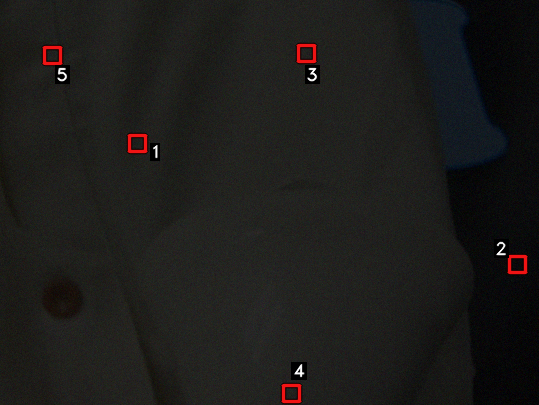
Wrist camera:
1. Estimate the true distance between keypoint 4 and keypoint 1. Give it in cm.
11.8 cm
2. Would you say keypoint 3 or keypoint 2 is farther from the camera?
keypoint 2
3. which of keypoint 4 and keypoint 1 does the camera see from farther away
keypoint 1
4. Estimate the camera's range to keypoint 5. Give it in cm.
16.5 cm
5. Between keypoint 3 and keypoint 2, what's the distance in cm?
42.2 cm
